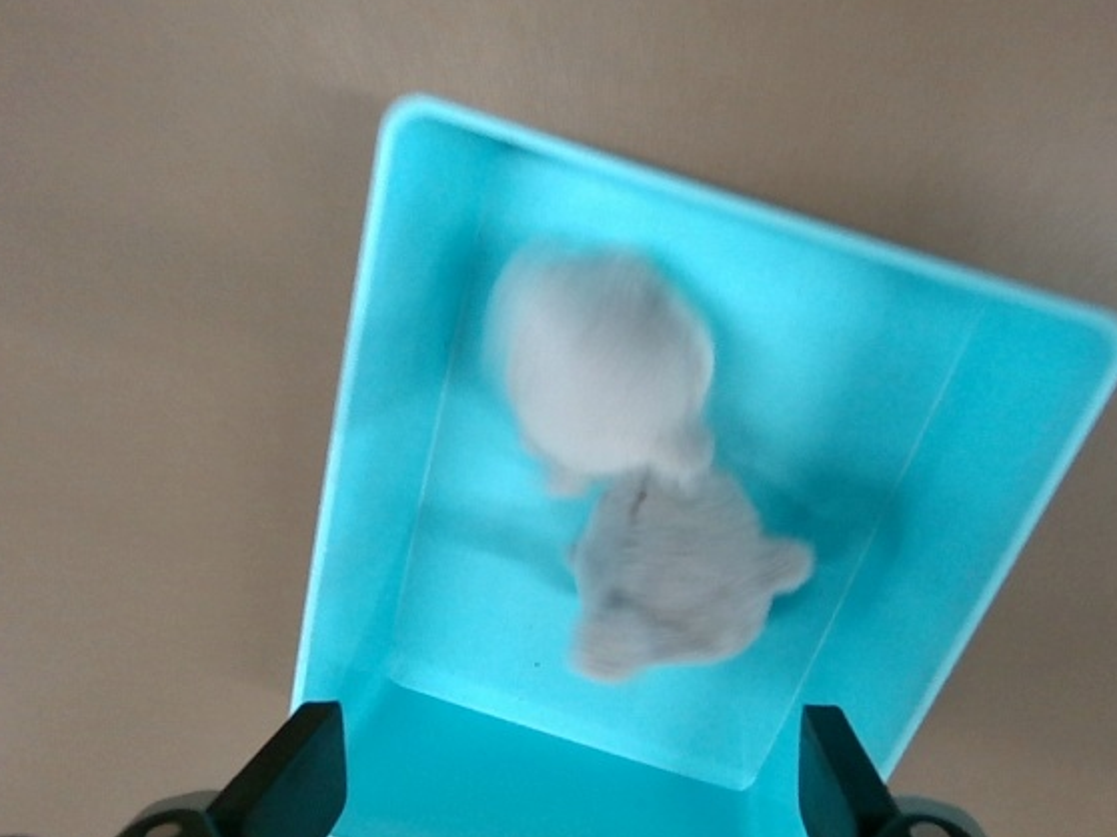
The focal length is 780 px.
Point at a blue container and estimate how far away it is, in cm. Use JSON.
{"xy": [905, 403], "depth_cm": 34.8}
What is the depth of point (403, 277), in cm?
27.6
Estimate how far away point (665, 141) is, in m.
0.317
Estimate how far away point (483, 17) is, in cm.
30.7
